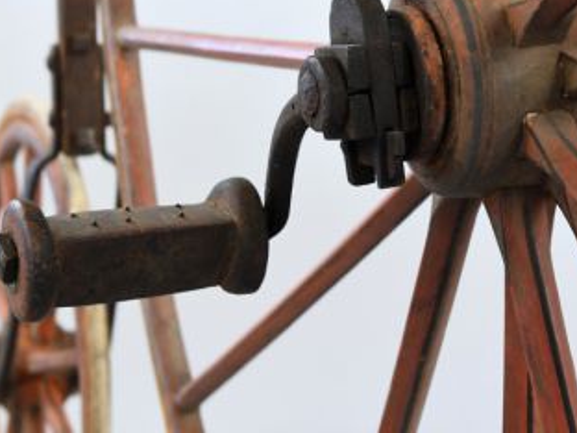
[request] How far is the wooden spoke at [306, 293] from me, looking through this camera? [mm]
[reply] about 1283 mm
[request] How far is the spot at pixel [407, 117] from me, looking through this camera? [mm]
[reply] about 1099 mm
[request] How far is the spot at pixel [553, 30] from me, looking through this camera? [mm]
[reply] about 1101 mm
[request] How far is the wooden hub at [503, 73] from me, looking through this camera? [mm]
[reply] about 1093 mm
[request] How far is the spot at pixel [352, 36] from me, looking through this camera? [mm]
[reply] about 1095 mm
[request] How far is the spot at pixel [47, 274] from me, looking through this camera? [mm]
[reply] about 1106 mm
